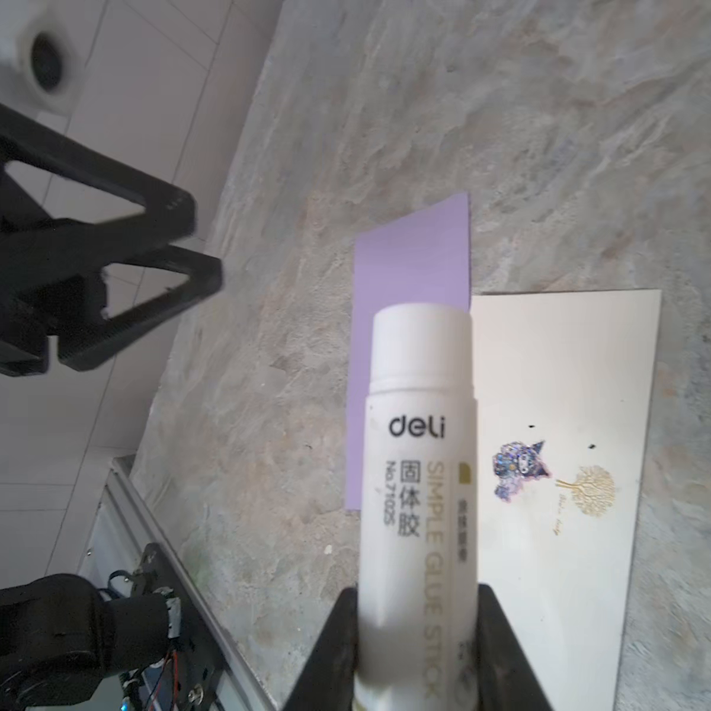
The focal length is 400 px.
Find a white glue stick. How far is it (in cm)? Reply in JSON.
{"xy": [416, 672], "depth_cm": 7.1}
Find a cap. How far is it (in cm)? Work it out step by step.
Pixel: (423, 334)
Endpoints: (372, 348), (472, 349)
Apparent size = sqrt((472 - 372)**2 + (349 - 348)**2) = 100 px
Real size ~ 2.2 cm
Depth = focal length * real size / apparent size = 400 * 2.2 / 100 = 8.8 cm
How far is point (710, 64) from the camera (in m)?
0.216
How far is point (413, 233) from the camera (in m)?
0.325
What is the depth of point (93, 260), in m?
0.140
